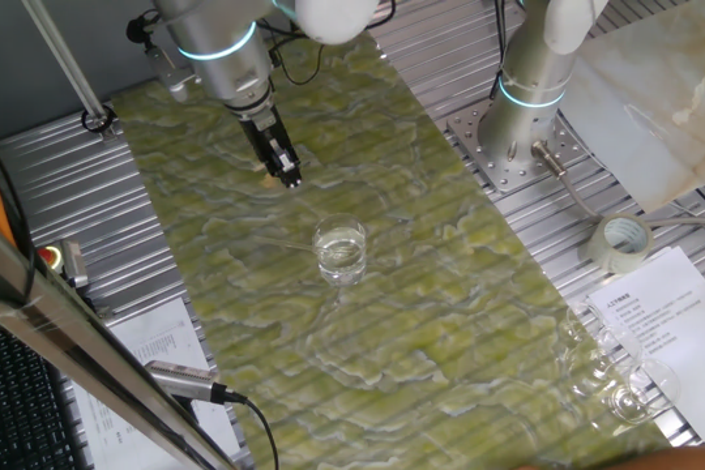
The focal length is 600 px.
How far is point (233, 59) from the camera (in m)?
0.730
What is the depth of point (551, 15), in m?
0.922
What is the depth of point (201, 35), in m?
0.688
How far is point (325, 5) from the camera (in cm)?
62.0
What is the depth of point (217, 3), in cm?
66.1
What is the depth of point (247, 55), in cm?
73.8
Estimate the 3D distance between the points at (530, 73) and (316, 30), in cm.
52.7
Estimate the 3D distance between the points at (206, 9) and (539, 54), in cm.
57.5
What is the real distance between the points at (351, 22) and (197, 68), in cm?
21.4
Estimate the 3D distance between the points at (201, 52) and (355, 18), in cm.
19.4
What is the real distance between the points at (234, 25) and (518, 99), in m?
0.589
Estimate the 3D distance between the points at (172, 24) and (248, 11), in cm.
9.1
